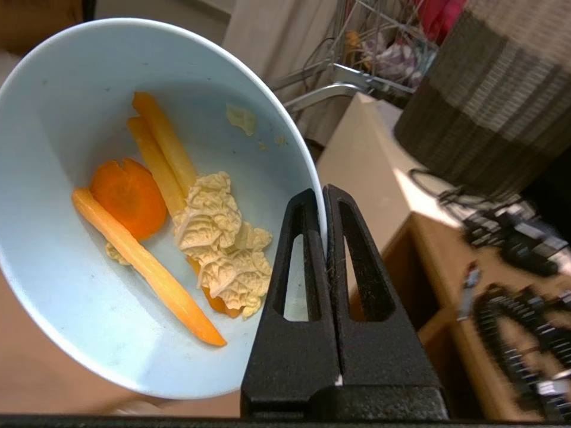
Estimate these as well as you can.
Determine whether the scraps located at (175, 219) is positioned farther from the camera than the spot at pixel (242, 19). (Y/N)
N
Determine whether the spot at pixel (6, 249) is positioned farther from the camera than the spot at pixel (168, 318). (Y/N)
N
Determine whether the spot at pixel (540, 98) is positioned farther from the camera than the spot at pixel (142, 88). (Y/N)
Y
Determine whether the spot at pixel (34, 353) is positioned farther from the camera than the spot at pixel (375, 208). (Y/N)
N
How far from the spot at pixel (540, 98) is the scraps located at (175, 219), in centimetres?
60.9 centimeters
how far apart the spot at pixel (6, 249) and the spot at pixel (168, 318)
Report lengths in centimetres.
7.0 centimeters
